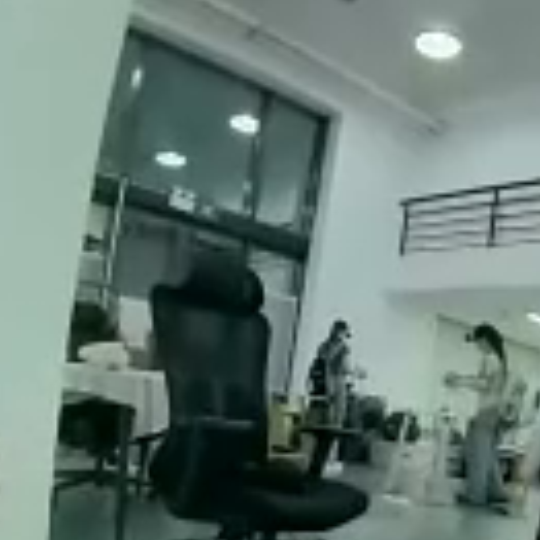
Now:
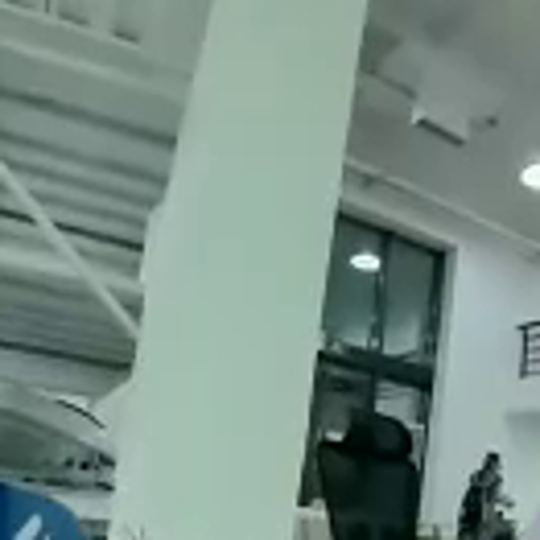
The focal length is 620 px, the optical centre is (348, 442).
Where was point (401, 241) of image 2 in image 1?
[283, 102]
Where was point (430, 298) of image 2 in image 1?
[311, 166]
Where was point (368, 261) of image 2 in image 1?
[247, 123]
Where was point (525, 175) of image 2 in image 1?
[418, 41]
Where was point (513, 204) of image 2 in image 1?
[403, 71]
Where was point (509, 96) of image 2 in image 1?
out of view
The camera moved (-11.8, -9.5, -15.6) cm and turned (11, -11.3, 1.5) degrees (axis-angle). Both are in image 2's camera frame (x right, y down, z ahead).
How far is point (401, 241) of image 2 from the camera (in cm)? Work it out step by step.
Same point in image 1: (283, 102)
Lens distortion: too large to triangulate
Estimated depth ≈ 780.7 cm
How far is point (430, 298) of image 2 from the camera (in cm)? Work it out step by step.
Same point in image 1: (311, 166)
Lens distortion: too large to triangulate
Estimated depth ≈ 794.8 cm
